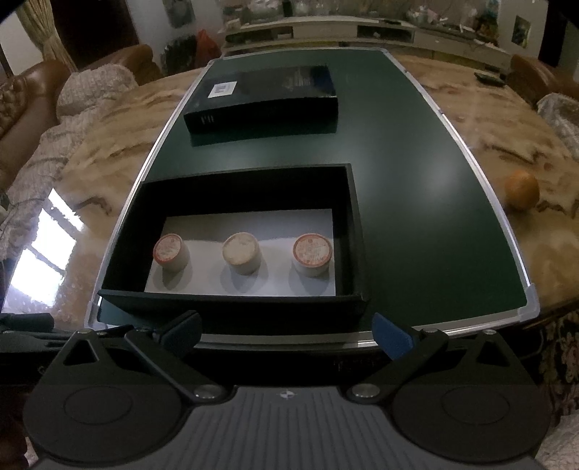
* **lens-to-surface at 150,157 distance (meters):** 0.42
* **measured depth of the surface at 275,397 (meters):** 0.05
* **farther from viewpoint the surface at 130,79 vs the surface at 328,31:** surface at 328,31
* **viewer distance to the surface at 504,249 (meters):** 0.26
